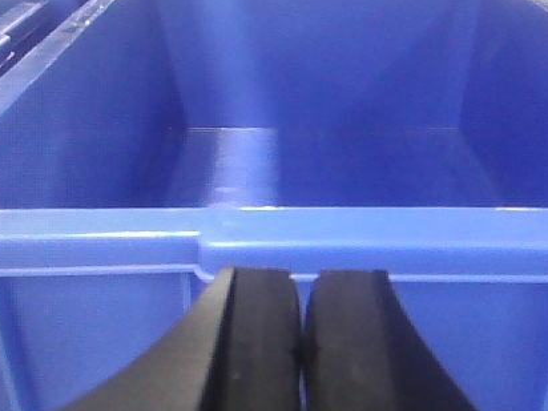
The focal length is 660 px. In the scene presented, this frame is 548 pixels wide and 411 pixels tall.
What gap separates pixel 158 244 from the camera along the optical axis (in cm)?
21.8

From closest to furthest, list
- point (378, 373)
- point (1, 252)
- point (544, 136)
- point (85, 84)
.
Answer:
1. point (378, 373)
2. point (1, 252)
3. point (85, 84)
4. point (544, 136)

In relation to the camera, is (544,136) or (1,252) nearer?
(1,252)

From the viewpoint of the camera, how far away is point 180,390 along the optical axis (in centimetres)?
7.8

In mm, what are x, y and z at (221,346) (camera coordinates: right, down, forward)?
(-7, 19, 92)

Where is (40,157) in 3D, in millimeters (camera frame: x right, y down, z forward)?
(-123, -25, 347)

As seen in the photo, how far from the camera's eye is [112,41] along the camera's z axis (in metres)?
0.480

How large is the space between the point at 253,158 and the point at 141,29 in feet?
0.507

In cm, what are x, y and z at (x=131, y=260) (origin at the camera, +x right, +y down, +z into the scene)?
(-4.7, 1.8, 22.0)

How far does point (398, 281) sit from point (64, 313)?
0.118 metres

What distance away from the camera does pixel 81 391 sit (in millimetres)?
266

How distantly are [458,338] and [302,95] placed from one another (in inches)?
17.75

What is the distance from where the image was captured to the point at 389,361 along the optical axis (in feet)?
0.291

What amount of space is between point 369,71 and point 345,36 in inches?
1.70

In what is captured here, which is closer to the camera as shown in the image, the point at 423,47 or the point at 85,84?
the point at 85,84

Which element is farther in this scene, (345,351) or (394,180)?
(394,180)

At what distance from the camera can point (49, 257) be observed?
21.8cm

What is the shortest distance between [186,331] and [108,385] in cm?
1.6

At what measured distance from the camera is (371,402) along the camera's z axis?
81 millimetres

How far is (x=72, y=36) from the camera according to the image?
0.407 metres

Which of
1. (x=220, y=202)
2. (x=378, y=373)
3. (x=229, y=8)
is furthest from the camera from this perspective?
(x=229, y=8)

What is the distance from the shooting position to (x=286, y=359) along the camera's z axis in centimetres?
9.4

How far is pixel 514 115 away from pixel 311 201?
179 millimetres
